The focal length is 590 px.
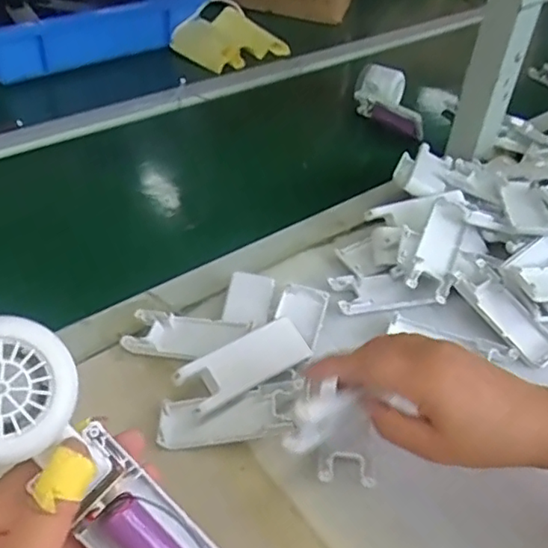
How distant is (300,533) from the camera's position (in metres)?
0.378

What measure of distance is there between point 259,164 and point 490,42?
31.43 inches

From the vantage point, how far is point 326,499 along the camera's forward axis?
0.391m

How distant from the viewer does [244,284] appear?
51.7 centimetres

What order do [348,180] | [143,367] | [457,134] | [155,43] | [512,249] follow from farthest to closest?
[348,180]
[155,43]
[457,134]
[512,249]
[143,367]

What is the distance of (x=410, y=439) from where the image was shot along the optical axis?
348 mm

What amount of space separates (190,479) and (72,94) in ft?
2.313

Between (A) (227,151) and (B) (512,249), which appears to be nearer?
(B) (512,249)

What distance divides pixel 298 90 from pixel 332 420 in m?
0.972

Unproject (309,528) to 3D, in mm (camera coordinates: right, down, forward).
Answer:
(23, 165, 380)

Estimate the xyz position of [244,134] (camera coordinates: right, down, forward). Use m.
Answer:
(-0.069, -0.322, 1.360)

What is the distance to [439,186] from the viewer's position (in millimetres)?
611

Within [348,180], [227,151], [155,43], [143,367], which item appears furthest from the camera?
[227,151]

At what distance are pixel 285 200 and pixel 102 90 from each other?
57.3 centimetres

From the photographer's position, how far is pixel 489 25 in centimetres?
62.3

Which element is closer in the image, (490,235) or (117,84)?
(490,235)

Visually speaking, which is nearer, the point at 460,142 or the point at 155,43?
the point at 460,142

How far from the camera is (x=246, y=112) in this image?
4.339 ft

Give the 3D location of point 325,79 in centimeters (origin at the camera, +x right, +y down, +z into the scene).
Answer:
(10.3, -38.8, 118.3)

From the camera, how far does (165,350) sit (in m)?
0.469

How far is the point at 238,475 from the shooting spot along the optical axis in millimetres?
406

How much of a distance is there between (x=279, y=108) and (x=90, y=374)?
0.929m

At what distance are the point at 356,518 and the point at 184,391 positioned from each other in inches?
5.96
